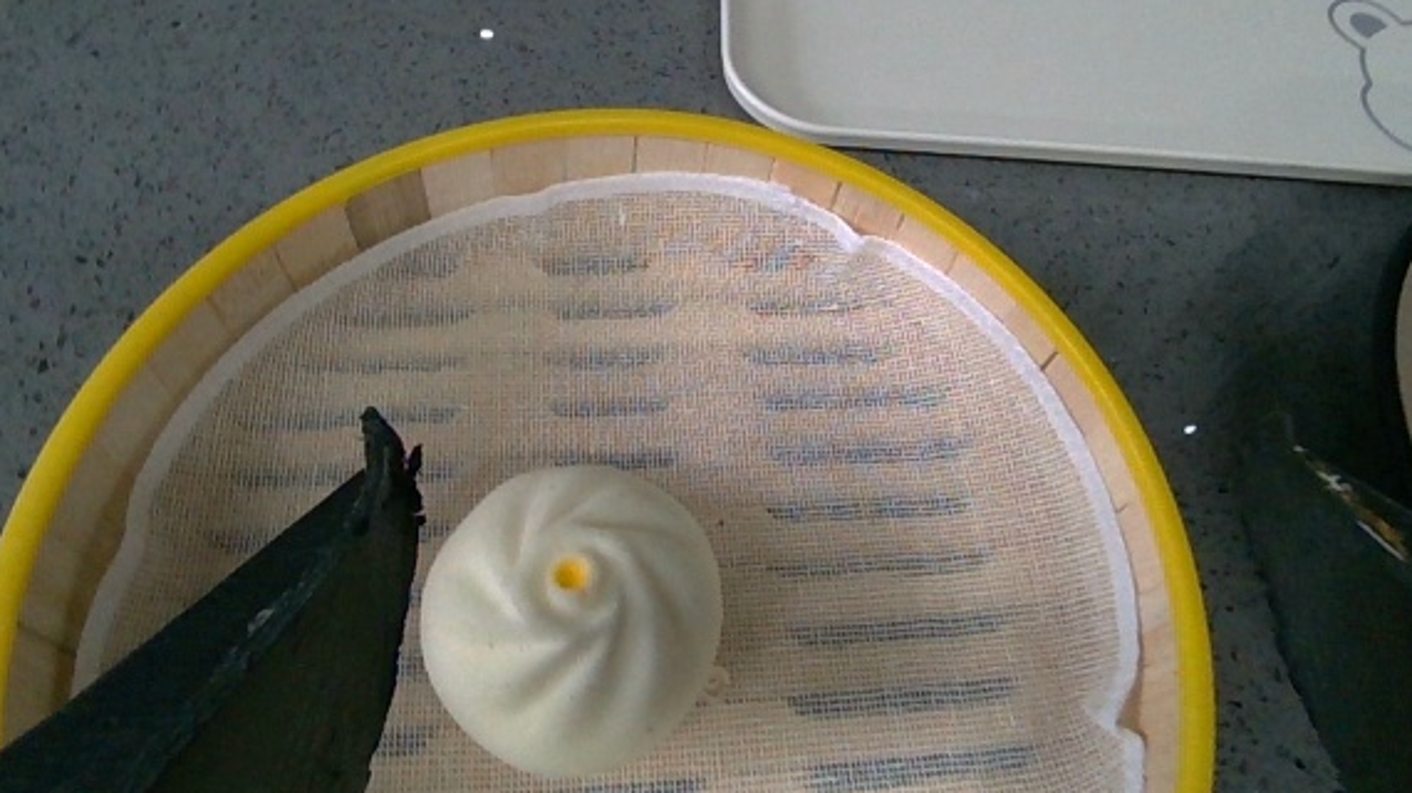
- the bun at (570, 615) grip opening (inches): 2.2
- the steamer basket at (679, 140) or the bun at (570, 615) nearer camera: bun
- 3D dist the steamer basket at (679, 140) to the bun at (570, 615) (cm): 11.7
